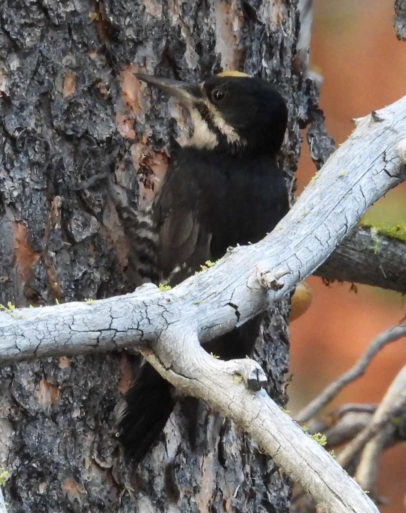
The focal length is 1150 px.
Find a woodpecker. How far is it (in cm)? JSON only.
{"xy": [205, 213], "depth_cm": 52.9}
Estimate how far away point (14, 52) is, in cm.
48.6
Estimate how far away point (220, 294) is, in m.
0.41
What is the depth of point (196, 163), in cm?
53.7
